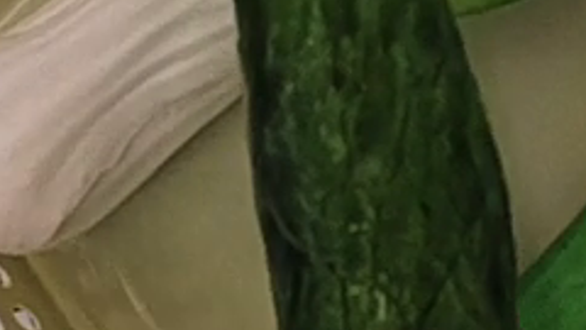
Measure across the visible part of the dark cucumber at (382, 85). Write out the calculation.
Actual size ≈ 2.2 cm
Endpoints: (247, 107), (469, 71)
Size in the image = √((469 − 247)² + (107 − 71)²) = 225 px
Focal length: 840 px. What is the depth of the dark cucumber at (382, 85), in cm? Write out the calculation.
Depth = focal length × actual size / size in the image = 840 × 2.2 / 225 = 8.2 cm
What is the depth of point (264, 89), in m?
0.081
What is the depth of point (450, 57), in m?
0.082
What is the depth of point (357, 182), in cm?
7.5
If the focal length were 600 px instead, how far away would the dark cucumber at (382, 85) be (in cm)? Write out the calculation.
Depth = focal length × actual size / size in the image = 600 × 2.2 / 225 = 5.9 cm
